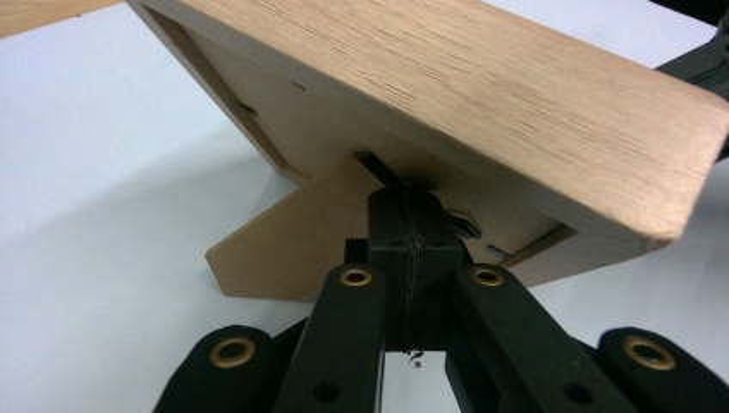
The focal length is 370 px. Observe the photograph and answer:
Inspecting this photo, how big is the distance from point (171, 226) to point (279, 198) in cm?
4.9

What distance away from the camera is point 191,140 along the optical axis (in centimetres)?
19.6

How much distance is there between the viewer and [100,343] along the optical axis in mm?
134

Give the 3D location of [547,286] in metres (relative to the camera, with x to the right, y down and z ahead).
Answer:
(0.083, 0.036, 0.167)

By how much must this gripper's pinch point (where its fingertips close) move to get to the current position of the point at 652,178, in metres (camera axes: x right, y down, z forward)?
(0.044, -0.012, -0.043)

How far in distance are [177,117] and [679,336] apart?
0.869 feet

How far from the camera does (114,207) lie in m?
0.168

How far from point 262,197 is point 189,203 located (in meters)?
0.033

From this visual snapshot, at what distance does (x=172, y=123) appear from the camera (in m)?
0.202

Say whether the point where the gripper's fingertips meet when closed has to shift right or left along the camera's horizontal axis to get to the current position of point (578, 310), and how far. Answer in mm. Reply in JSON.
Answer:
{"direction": "right", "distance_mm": 84}

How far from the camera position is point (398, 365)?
0.461ft

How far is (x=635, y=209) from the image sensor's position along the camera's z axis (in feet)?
0.221

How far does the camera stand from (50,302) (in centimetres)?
14.1

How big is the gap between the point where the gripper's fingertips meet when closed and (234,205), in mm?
95

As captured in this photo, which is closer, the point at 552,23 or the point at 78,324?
the point at 78,324

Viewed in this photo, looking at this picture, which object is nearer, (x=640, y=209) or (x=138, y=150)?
(x=640, y=209)

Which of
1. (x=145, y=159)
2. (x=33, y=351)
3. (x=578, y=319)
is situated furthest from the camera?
(x=145, y=159)

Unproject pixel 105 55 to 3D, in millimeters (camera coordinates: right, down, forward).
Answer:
(-160, -93, 229)

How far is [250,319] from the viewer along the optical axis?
145 millimetres

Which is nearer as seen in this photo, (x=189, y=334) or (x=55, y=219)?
(x=189, y=334)

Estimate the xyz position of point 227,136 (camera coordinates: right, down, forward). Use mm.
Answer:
(-72, -37, 200)

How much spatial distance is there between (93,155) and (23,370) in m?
0.100

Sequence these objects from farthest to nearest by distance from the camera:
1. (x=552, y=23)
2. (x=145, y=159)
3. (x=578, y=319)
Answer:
(x=552, y=23) → (x=145, y=159) → (x=578, y=319)

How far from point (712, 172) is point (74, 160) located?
0.358 m

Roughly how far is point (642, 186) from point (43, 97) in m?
0.270

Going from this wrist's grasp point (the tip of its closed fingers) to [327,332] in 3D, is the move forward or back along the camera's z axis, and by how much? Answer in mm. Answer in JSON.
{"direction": "back", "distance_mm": 55}

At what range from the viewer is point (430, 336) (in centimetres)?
7.9
